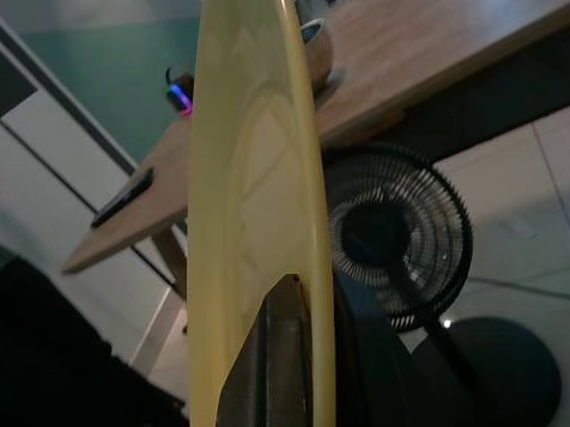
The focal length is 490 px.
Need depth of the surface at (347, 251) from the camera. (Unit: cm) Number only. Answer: 83.9
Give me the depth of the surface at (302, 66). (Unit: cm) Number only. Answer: 7.8
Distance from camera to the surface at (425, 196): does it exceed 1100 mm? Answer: No.
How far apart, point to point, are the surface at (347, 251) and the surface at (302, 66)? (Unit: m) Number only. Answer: 0.773
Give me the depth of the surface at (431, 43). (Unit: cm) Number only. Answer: 57.8
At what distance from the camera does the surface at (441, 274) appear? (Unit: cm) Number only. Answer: 76.2
